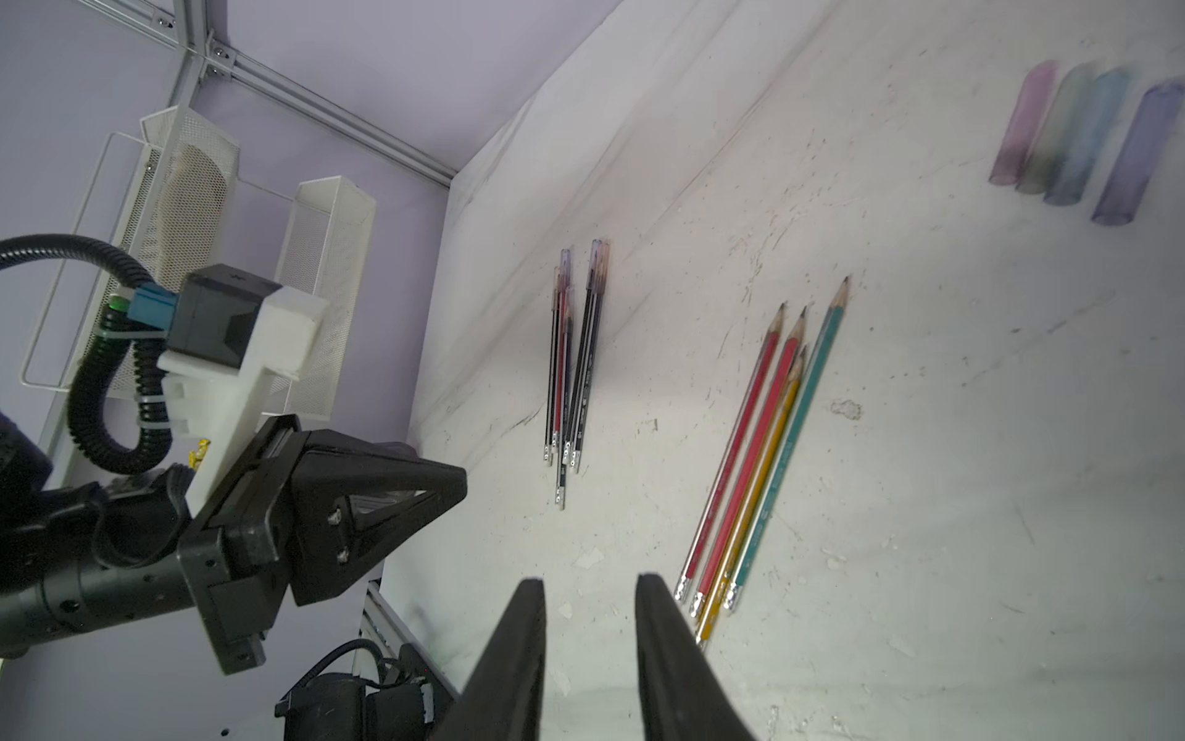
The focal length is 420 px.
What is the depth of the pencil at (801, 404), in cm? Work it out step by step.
Actual size ≈ 18.4 cm
Edges: (728, 608), (847, 278)
Size in pixels = √((847 - 728)² + (608 - 278)²) = 351 px
Depth = focal length · actual size / size in pixels = 420 · 18.4 / 351 = 22.0 cm
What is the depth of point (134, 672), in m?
0.534
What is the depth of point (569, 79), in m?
0.525
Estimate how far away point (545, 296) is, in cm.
46.5
